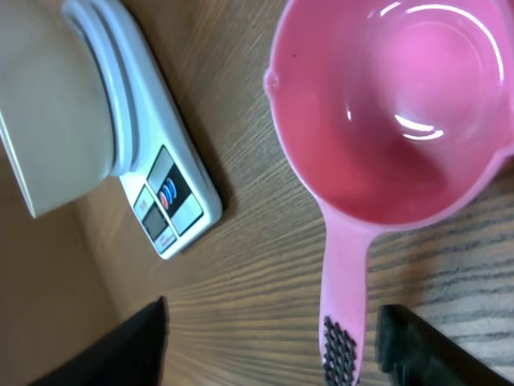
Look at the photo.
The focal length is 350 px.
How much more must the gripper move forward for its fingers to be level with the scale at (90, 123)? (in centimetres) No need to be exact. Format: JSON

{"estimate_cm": 16}

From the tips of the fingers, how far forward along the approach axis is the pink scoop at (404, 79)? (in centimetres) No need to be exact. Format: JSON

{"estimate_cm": 4}

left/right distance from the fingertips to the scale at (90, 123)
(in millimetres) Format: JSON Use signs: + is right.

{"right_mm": -129}

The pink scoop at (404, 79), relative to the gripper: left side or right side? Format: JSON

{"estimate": "right"}

